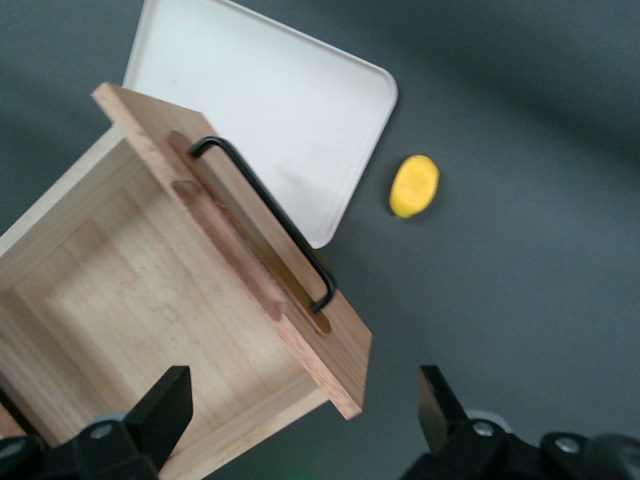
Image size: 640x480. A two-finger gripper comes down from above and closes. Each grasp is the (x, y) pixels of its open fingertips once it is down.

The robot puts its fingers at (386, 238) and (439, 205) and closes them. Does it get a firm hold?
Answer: No

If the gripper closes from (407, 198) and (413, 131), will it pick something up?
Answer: No

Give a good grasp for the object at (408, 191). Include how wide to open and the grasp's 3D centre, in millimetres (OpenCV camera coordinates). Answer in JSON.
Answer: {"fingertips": [[388, 178], [439, 197]], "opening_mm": 73, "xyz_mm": [121, -72, 525]}

